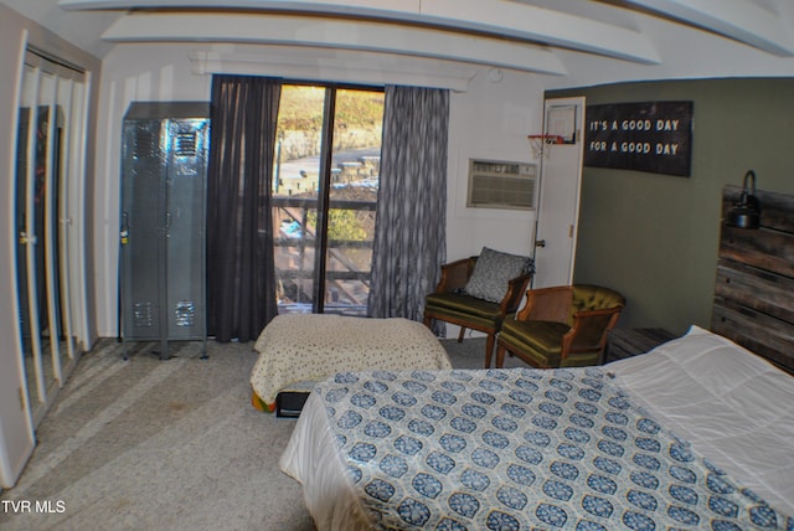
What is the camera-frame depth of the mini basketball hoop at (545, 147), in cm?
585.2
